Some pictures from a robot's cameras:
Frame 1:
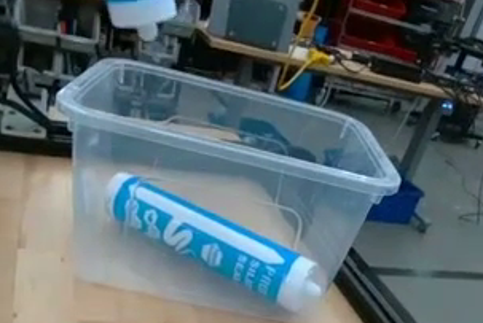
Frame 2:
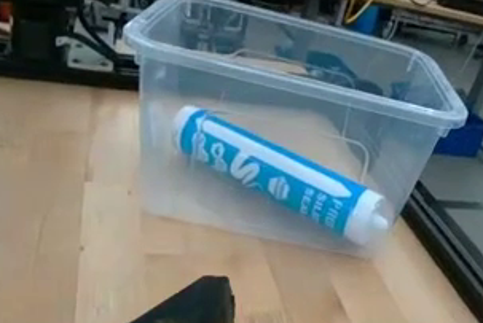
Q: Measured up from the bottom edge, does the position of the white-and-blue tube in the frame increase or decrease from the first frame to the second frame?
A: increase
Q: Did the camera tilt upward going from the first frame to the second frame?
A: no
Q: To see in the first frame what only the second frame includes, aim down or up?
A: down
